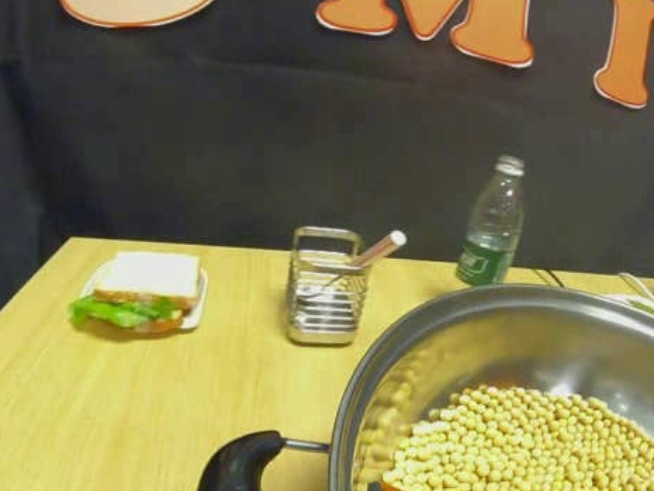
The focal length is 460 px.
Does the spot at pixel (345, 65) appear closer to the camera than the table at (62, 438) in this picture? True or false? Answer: False
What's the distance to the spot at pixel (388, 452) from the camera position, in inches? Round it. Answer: 7 inches
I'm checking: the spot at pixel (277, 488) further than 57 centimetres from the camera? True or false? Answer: False
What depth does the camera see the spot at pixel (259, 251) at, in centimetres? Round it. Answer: 65 centimetres
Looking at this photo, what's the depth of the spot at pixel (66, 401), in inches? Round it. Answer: 12 inches
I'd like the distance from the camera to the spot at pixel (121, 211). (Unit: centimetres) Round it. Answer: 70 centimetres
